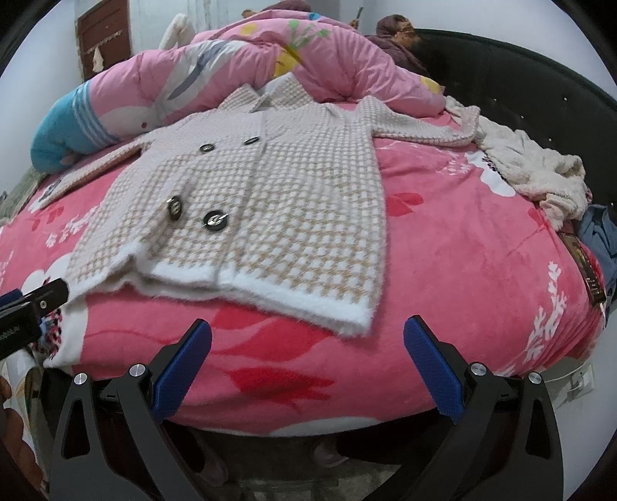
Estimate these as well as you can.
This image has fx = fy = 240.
Along the camera's viewing axis, the spot at x=421, y=152 is 37.7 centimetres out.
From the lens, the spot at x=154, y=216 is about 19.7 centimetres away.
The depth of the spot at x=296, y=347 is 17.1 centimetres.
From the lens, the spot at x=148, y=266 is about 18.1 centimetres away.
